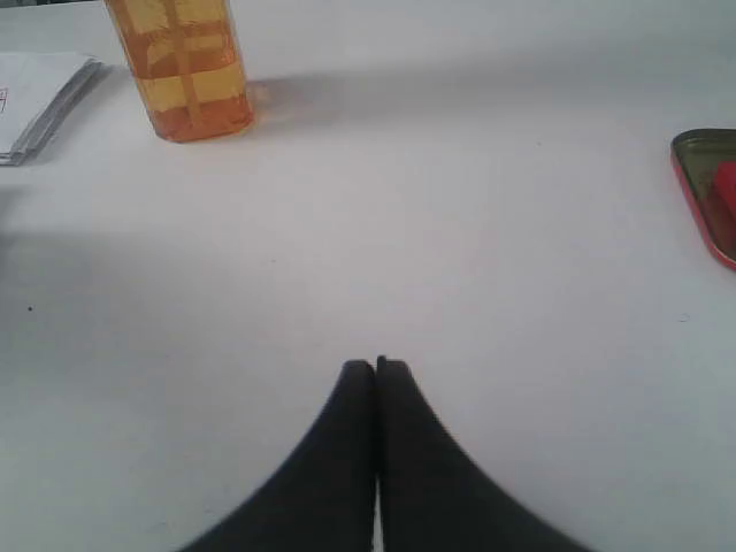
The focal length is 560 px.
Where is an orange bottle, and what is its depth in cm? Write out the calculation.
Pixel: (184, 68)
Edges: (133, 76), (238, 49)
Size in pixels = √((238 − 133)² + (76 − 49)²) = 108 px
True size ≈ 7.3 cm
Depth = focal length × true size ÷ size in pixels = 560 × 7.3 ÷ 108 = 37.9 cm
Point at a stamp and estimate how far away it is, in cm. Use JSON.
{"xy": [725, 191], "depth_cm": 34.0}
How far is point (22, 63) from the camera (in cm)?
49.1
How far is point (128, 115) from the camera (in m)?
0.465
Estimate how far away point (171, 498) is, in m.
0.232
